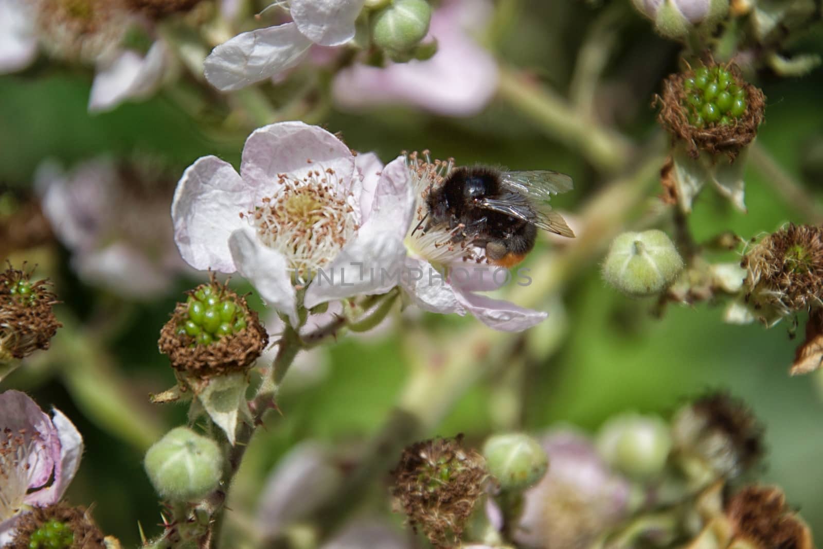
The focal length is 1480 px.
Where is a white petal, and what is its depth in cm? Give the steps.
Pixel: (372, 244)
Opposite edges: (312, 306), (408, 173)
Apparent size = √((408 - 312)² + (306 - 173)²) = 164 px
True size ≈ 1.6 cm
Distance from the camera = focal length · true size / apparent size = 1480 · 1.6 / 164 = 14.4 cm
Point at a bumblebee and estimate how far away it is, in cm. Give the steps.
Pixel: (497, 209)
Opposite edges: (428, 207), (565, 220)
Apparent size = √((565 - 428)² + (220 - 207)²) = 138 px
True size ≈ 1.5 cm
Distance from the camera = focal length · true size / apparent size = 1480 · 1.5 / 138 = 16.1 cm
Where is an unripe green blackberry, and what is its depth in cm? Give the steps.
Pixel: (212, 333)
Opposite edges: (158, 342), (262, 326)
Apparent size = √((262 - 158)² + (342 - 326)²) = 105 px
True size ≈ 1.0 cm
Distance from the camera = focal length · true size / apparent size = 1480 · 1.0 / 105 = 14.1 cm
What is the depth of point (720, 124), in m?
0.15
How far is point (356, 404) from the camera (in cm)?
23.5
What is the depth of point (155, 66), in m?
0.17
